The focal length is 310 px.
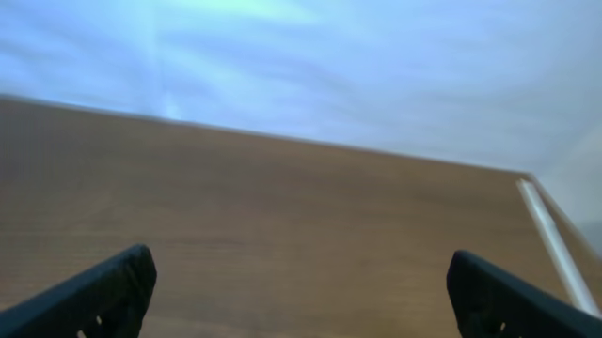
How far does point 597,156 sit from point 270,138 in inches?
25.89

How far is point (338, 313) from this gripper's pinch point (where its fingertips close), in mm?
318

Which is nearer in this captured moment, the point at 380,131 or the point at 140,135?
the point at 140,135

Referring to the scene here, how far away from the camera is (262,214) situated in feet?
1.572

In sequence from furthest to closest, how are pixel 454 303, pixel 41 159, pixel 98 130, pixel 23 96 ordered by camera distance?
pixel 23 96, pixel 98 130, pixel 41 159, pixel 454 303

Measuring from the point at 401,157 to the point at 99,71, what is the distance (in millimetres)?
612

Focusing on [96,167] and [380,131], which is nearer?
[96,167]

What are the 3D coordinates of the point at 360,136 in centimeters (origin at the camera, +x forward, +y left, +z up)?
(63.3, -12.5, 7.3)

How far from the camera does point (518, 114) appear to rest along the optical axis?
587 millimetres

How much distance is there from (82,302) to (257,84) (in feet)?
1.739

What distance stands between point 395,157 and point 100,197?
544 mm

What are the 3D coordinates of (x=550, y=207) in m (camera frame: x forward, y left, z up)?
(0.616, -0.506, -0.072)

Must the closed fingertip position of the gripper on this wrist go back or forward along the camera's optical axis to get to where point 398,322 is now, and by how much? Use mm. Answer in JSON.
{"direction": "forward", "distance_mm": 284}

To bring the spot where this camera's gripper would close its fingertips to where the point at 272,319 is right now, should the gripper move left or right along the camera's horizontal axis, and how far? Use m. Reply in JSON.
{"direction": "left", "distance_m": 0.032}

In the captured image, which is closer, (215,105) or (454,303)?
(454,303)

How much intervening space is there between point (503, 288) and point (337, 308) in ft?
1.117

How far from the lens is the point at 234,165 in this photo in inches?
21.78

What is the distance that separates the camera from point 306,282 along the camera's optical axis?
0.404 metres

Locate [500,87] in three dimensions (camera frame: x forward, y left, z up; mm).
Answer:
(553, -364, 153)

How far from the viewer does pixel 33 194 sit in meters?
0.434

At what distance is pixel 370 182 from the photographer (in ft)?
1.903

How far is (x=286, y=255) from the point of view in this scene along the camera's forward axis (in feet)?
1.406

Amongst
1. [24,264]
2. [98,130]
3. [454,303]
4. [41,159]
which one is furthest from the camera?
[98,130]

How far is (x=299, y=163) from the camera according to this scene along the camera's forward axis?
58.6 centimetres

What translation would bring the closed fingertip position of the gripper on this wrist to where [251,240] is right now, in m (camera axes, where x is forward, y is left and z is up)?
(0.338, 0.069, -0.067)

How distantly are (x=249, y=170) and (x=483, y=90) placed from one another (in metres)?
0.448

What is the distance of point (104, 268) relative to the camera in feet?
0.265
